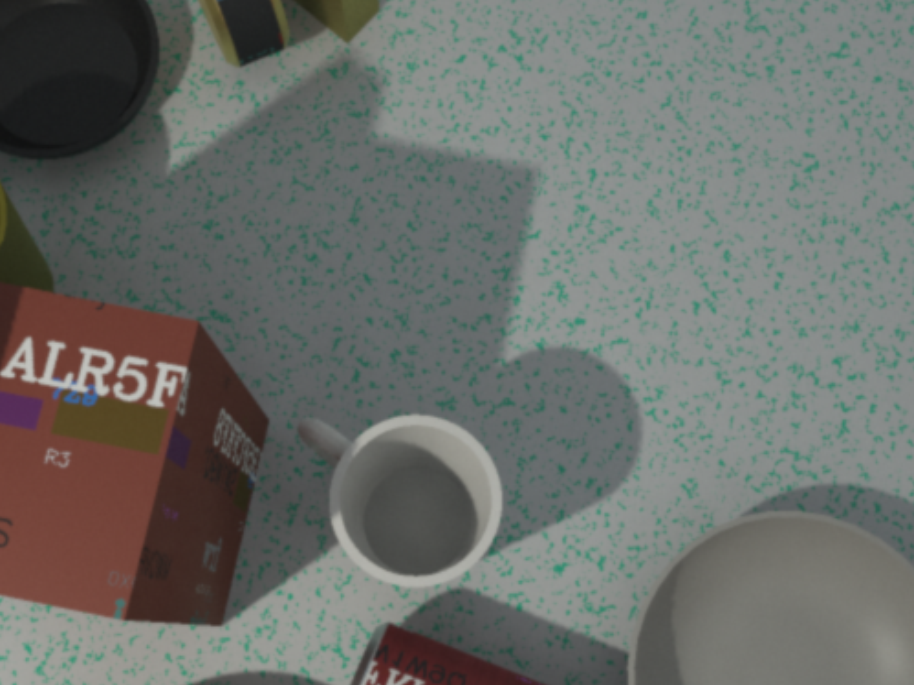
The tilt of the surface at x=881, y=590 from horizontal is 47 degrees.
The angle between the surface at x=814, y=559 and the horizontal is 40 degrees.
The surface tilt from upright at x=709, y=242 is 90 degrees.
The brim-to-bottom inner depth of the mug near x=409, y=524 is 0.087 m.
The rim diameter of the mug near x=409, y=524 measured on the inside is 0.065 m.
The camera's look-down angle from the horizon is 75 degrees.
